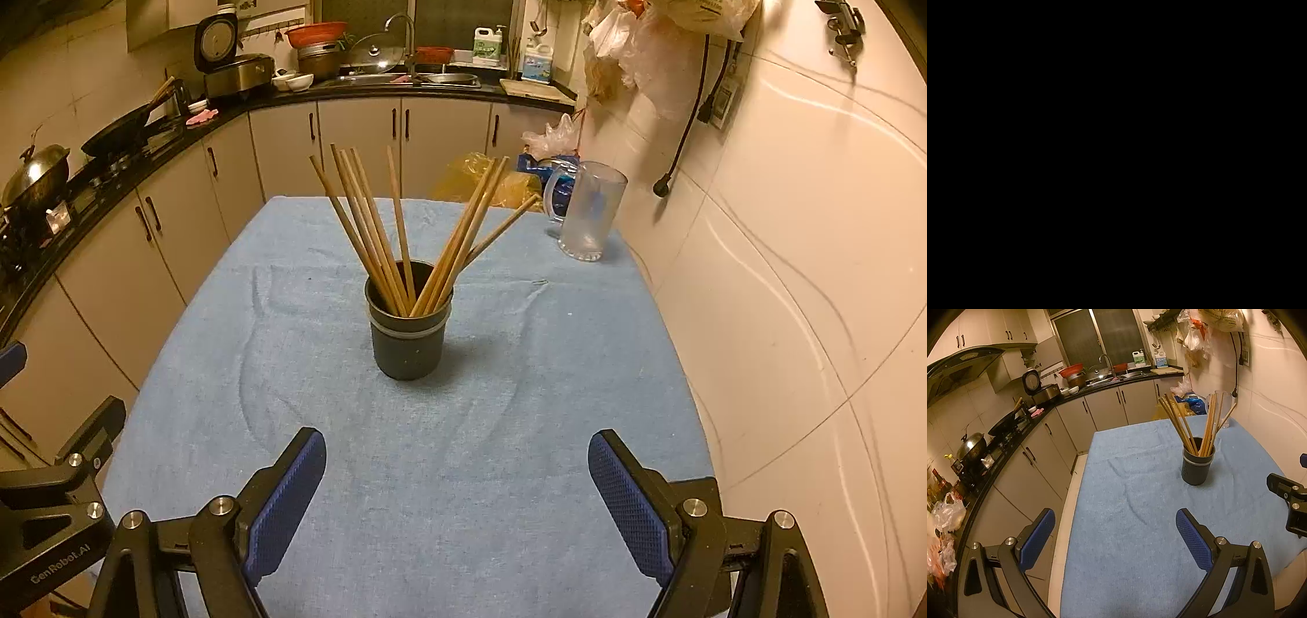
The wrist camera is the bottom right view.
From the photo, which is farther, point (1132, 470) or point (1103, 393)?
point (1103, 393)

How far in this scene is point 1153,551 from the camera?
0.25 meters

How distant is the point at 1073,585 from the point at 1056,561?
0.94 m

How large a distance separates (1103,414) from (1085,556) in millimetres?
1456

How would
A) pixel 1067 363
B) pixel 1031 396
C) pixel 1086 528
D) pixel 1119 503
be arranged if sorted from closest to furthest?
pixel 1086 528 → pixel 1119 503 → pixel 1031 396 → pixel 1067 363

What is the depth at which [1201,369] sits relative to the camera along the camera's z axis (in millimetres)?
795

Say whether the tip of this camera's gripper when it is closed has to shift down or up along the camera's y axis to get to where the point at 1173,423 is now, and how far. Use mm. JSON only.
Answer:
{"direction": "up", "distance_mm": 127}

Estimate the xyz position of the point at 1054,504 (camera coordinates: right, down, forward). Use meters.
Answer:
(-0.545, 0.327, 1.185)

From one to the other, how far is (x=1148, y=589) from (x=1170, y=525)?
0.15 meters

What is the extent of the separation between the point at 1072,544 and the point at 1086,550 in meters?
0.04

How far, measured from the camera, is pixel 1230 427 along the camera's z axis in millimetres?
471

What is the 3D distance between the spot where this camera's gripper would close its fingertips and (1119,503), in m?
0.24

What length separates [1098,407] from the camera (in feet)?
4.74

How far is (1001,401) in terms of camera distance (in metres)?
1.11

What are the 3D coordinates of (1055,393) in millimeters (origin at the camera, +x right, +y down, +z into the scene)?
(-658, -805, 1351)

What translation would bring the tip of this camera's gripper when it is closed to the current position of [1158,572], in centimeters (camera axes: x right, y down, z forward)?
(8.0, 16.5, 8.6)

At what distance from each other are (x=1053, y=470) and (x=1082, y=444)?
0.64 m

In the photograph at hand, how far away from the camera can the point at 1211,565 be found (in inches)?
2.04

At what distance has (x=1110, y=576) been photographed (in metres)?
0.23

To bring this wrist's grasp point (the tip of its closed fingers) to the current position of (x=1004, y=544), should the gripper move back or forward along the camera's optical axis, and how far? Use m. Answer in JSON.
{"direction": "back", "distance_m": 0.072}

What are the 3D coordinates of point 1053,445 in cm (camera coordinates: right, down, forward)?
(-60.7, -21.4, 130.7)

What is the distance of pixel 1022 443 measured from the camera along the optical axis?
0.88 meters

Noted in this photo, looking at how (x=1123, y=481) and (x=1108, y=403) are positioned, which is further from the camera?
(x=1108, y=403)

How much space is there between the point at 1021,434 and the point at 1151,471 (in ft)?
3.30

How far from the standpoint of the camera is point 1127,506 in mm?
353

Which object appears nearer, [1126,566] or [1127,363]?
[1126,566]

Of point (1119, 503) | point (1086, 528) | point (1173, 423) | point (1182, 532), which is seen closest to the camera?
point (1182, 532)
